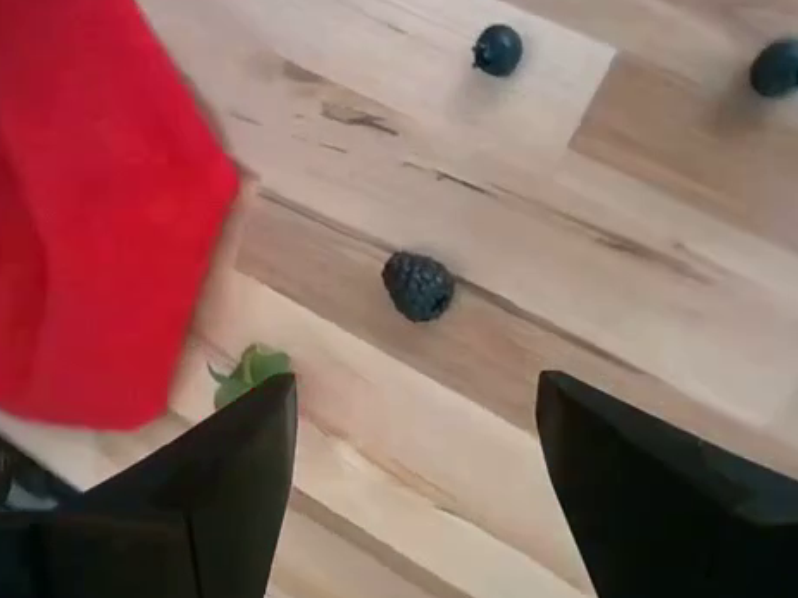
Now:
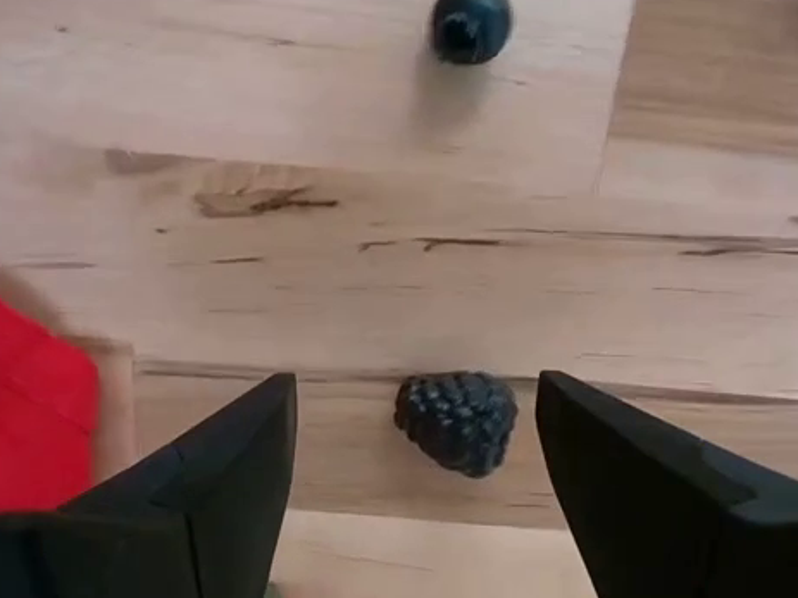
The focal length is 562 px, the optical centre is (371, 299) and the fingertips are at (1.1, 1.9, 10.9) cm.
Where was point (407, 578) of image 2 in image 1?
[359, 383]
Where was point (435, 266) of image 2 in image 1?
[439, 191]
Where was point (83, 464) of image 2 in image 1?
[212, 233]
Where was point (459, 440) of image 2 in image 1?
[403, 286]
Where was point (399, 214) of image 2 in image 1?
[429, 152]
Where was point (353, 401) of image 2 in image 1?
[365, 256]
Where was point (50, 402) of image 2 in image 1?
[209, 188]
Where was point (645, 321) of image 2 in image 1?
[561, 276]
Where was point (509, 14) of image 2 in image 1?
[520, 52]
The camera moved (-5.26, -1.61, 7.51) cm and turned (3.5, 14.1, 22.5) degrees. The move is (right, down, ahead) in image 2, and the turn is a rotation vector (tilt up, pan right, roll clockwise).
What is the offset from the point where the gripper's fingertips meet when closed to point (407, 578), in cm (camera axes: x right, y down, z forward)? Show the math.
In image 1: (359, 383)
Lens distortion: small
Corrected for the turn = (359, 383) rotated by (-3.5, -14.1, -22.5) degrees = (262, 446)
Shift in x = 262 - 407 = -145 px
Pixels from centre = 262 - 371 = -109 px
Depth = (focal length · move right - pixels from centre · move ahead) / shift = (562 · (-5.26) - (-109) · 7.51) / (-145) = (-2956.12 - (-818.59)) / (-145) = -2137.53 / (-145) = 14.7 cm
Right of the camera = (x - centre x) · depth / focal length = (407 - 371) · 14.7 / 562 = 0.9 cm
Down from the camera = (y - centre y) · depth / focal length = (578 - 299) · 14.7 / 562 = 7.3 cm
Offset = (right, down, depth) - fingertips = (0.9, 7.3, 14.7) - (1.1, 1.9, 10.9) = (-0.2, 5.4, 3.8) cm
Is that point where the fingertips would close? no
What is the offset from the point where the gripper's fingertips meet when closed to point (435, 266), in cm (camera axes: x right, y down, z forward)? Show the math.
In image 1: (439, 191)
Lens distortion: small
Corrected for the turn = (439, 191) rotated by (-3.5, -14.1, -22.5) degrees = (264, 234)
Shift in x = 264 - 435 = -171 px
Pixels from centre = 264 - 371 = -107 px
Depth = (focal length · move right - pixels from centre · move ahead) / shift = (562 · (-5.26) - (-107) · 7.51) / (-171) = (-2956.12 - (-803.57)) / (-171) = -2152.55 / (-171) = 12.6 cm
Right of the camera = (x - centre x) · depth / focal length = (435 - 371) · 12.6 / 562 = 1.4 cm
Down from the camera = (y - centre y) · depth / focal length = (266 - 299) · 12.6 / 562 = -0.7 cm
Offset = (right, down, depth) - fingertips = (1.4, -0.7, 12.6) - (1.1, 1.9, 10.9) = (0.3, -2.6, 1.7) cm
Is that point where the fingertips would close? no
